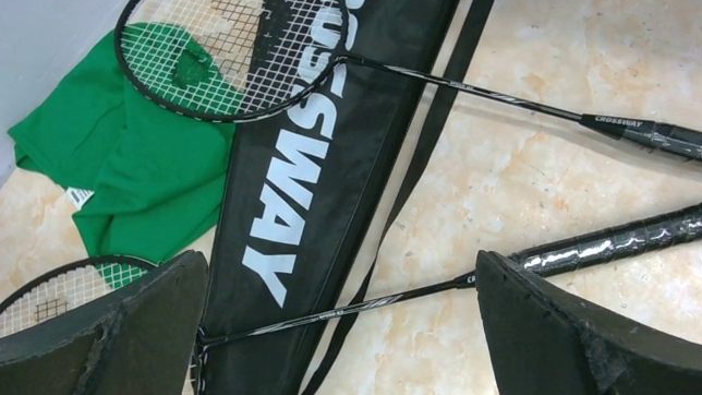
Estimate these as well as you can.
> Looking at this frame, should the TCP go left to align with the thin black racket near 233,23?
yes
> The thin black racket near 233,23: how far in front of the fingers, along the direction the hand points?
around 0.366 m
